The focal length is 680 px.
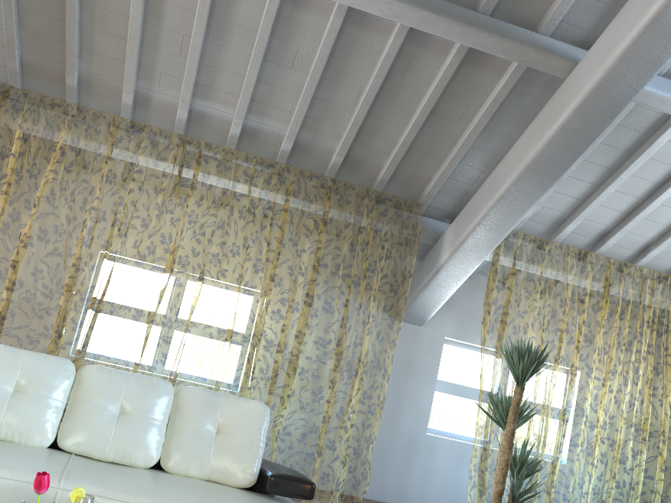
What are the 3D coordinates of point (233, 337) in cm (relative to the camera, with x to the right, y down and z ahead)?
(-165, 139, 1095)

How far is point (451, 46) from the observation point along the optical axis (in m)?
4.62

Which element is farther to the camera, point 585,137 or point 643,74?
point 585,137

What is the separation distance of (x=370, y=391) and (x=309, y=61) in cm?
743

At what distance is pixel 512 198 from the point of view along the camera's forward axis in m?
4.95

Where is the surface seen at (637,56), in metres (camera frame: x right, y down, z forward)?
(1.71, -1.11, 3.89)

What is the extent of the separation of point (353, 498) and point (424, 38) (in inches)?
318

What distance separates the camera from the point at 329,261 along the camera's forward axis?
1148 centimetres

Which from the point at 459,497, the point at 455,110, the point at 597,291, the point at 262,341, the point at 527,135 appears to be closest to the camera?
the point at 527,135

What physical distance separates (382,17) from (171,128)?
2119 millimetres

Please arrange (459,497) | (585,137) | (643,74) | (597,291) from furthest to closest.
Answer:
(597,291) → (459,497) → (585,137) → (643,74)

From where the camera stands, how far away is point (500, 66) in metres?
4.72

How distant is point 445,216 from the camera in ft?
19.9

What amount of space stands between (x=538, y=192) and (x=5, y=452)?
146 inches

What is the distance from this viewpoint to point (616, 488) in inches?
473

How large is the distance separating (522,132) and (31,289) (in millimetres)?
8356

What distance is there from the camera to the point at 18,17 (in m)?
4.71

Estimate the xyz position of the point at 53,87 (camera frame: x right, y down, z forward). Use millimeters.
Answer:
(-2195, -1275, 5221)

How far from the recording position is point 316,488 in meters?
10.2

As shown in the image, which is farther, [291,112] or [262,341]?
[262,341]

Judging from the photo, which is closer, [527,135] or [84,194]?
[527,135]

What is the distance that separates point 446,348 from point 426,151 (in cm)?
221

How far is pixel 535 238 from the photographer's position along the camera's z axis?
12156 mm
